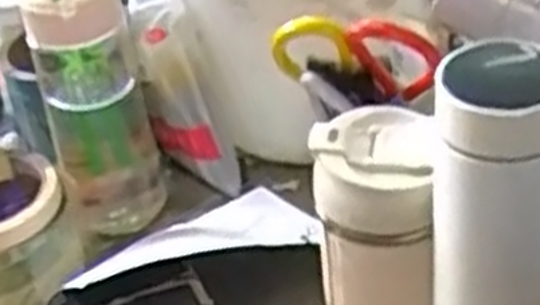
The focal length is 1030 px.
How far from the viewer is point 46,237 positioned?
2.270 feet

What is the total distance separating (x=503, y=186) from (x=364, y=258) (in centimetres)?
12.3

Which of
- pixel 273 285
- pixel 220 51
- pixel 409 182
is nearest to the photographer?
pixel 409 182

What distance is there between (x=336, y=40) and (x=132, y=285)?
198 millimetres

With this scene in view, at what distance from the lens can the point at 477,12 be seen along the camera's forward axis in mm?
621

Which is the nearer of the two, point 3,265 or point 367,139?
point 367,139

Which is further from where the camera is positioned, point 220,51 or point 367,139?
point 220,51

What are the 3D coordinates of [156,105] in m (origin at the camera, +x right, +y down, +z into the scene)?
(-0.090, -0.037, 0.823)

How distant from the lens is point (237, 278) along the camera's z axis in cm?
67.6

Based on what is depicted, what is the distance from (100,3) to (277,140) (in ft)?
0.630

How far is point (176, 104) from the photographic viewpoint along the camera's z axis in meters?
0.822

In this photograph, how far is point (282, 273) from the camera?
690 millimetres

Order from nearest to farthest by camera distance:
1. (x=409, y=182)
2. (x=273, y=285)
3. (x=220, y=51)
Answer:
(x=409, y=182)
(x=273, y=285)
(x=220, y=51)

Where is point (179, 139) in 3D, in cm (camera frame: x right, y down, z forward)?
(-7.1, -1.0, 80.6)

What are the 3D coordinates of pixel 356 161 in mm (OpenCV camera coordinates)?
(48, 5, 574)

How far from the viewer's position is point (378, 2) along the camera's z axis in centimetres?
73.5

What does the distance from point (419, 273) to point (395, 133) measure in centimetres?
8.3

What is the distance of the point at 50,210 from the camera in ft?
2.302

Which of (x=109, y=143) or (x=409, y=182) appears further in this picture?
(x=109, y=143)

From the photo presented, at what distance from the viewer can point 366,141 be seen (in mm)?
589

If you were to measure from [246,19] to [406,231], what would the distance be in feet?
0.777

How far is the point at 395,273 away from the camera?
59.8 centimetres

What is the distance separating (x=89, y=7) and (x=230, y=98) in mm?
153
